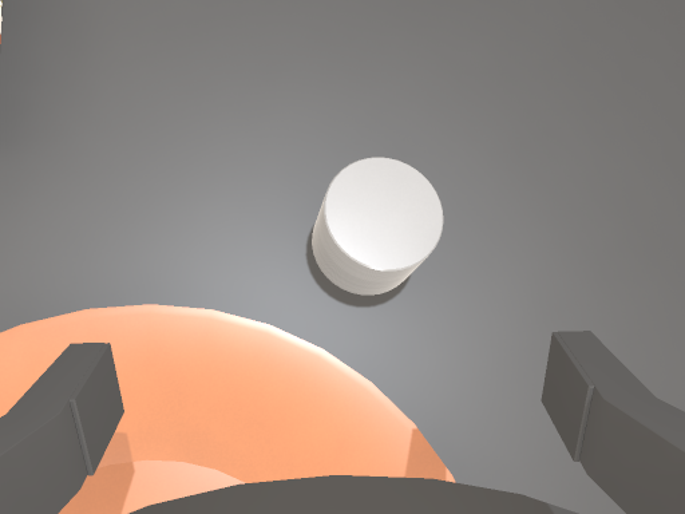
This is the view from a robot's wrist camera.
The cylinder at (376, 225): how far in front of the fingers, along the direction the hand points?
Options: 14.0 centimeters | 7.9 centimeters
7.9 centimeters
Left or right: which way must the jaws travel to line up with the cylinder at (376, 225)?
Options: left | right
right
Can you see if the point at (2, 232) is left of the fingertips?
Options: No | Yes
Yes
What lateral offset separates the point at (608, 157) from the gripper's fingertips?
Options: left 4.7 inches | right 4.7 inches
right 4.7 inches
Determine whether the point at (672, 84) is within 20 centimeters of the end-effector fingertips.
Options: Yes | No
No
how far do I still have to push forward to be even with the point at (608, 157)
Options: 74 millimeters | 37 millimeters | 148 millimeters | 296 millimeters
148 millimeters
